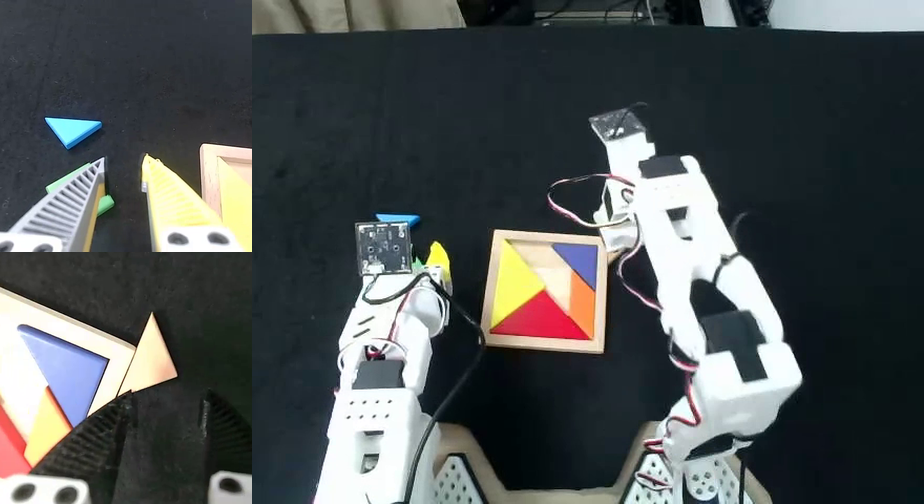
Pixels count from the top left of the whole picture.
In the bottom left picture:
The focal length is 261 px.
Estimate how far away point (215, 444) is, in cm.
9.3
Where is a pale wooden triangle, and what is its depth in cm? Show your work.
Pixel: (149, 359)
Edges: (134, 353), (176, 370)
Size in pixels = √((176 − 134)² + (370 − 353)²) = 45 px
True size ≈ 2.3 cm
Distance from the camera = focal length × true size / size in pixels = 261 × 2.3 / 45 = 13.3 cm
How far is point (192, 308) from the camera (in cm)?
13.2
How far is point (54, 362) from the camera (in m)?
0.134
